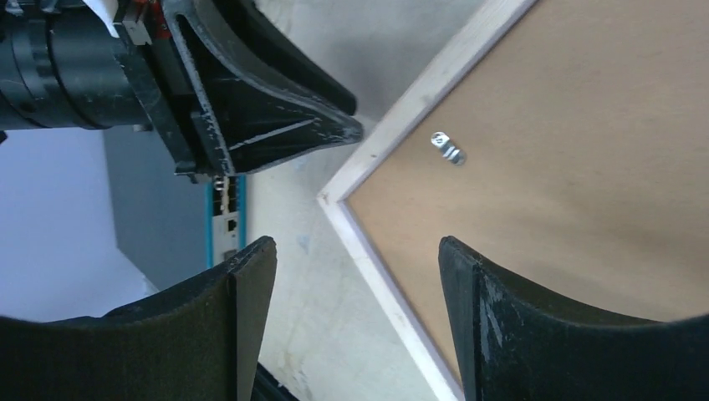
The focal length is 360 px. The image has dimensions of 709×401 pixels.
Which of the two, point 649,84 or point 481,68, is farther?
point 481,68

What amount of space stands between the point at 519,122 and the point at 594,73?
1.39 inches

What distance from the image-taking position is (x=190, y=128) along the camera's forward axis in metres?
0.175

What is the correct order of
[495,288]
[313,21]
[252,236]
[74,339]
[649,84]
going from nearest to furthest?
[74,339] < [495,288] < [649,84] < [313,21] < [252,236]

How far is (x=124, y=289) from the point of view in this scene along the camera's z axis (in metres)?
0.601

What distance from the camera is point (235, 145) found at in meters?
0.192

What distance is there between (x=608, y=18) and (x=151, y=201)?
0.451 metres

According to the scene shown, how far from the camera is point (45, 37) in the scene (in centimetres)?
14.5

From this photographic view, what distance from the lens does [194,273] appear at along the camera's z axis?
0.382m

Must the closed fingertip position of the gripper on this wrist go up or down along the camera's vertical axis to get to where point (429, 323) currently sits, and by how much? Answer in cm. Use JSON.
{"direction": "down", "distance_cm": 6.0}

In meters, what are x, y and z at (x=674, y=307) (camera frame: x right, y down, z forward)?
(0.131, 0.042, 0.150)

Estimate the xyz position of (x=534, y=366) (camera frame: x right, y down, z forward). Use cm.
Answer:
(3.3, 3.1, 6.9)

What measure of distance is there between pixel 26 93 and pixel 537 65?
0.222m

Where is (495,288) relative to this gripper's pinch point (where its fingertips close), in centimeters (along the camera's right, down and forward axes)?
(3.5, 0.5, -6.0)

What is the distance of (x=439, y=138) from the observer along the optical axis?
0.666ft

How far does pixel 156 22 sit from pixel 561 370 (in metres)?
0.164

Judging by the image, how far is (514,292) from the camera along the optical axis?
87 millimetres

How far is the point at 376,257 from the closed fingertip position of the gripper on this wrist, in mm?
100

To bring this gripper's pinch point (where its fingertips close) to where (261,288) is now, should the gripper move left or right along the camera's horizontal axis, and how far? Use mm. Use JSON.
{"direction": "left", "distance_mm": 33}

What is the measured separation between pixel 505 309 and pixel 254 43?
167 mm

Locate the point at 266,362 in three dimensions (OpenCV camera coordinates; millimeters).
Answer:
(-107, 176, 407)

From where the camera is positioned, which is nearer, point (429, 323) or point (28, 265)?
point (429, 323)

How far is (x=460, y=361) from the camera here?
121 millimetres

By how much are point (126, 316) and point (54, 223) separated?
0.576 m

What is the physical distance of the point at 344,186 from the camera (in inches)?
9.71

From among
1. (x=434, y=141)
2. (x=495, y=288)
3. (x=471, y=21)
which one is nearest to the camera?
(x=495, y=288)

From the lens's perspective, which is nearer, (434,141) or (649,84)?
(649,84)
